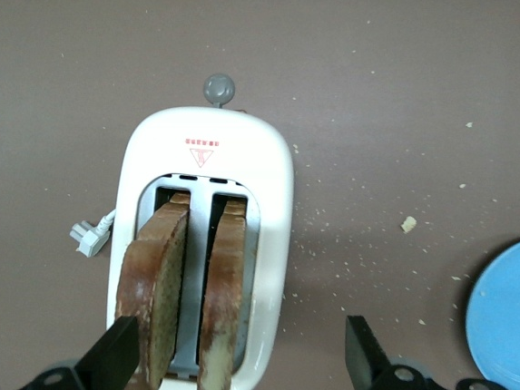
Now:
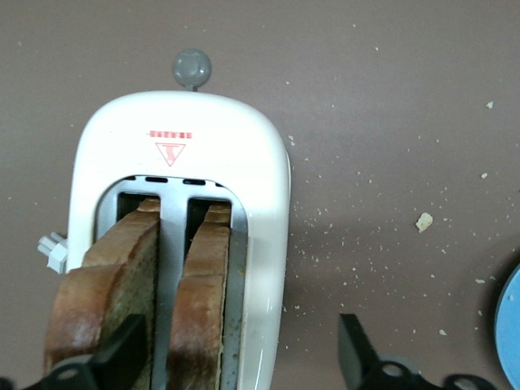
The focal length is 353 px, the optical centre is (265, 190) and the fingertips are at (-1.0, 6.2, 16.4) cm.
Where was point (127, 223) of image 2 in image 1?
[165, 211]
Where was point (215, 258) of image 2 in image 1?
[237, 238]
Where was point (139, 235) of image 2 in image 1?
[177, 220]
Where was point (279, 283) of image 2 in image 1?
[282, 271]
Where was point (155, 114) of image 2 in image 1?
[190, 125]
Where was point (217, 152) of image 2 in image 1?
[238, 158]
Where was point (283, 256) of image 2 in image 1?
[287, 247]
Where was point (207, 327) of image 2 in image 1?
[233, 285]
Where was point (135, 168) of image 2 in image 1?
[172, 167]
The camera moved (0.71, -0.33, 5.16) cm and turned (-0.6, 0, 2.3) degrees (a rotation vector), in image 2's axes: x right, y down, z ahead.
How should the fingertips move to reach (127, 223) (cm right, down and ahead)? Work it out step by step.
In image 1: (165, 211)
Lens distortion: small
With the camera's turn undone = (165, 211) rotated by (0.6, 0, -2.3) degrees = (166, 211)
Disparity in x = 166 - 127 = 39 px
Pixels from centre = 166 - 265 = -99 px
Depth = (focal length * move right - pixels from centre * move ahead) / disparity = (353 * 0.71 - (-99) * 5.16) / 39 = (250.63 - (-510.84)) / 39 = 761.47 / 39 = 19.5 cm
Right of the camera = (x - centre x) * depth / focal length = (127 - 265) * 19.5 / 353 = -7.6 cm
Down from the camera = (y - centre y) * depth / focal length = (223 - 190) * 19.5 / 353 = 1.8 cm
Offset = (right, down, depth) - fingertips = (-7.6, 1.8, 19.5) - (-1.0, 6.2, 16.4) = (-6.6, -4.4, 3.1) cm
Would the fingertips close on that exact spot? no
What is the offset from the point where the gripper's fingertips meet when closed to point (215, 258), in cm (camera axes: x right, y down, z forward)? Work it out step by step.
In image 1: (237, 238)
Lens distortion: small
With the camera's turn undone = (237, 238) rotated by (0.6, 0, -2.3) degrees = (239, 235)
Disparity in x = 239 - 215 = 24 px
Pixels from centre = 239 - 265 = -26 px
Depth = (focal length * move right - pixels from centre * move ahead) / disparity = (353 * 0.71 - (-26) * 5.16) / 24 = (250.63 - (-134.16)) / 24 = 384.79 / 24 = 16.0 cm
Right of the camera = (x - centre x) * depth / focal length = (215 - 265) * 16.0 / 353 = -2.3 cm
Down from the camera = (y - centre y) * depth / focal length = (258 - 190) * 16.0 / 353 = 3.1 cm
Offset = (right, down, depth) - fingertips = (-2.3, 3.1, 16.0) - (-1.0, 6.2, 16.4) = (-1.3, -3.1, -0.4) cm
Would the fingertips close on that exact spot? no
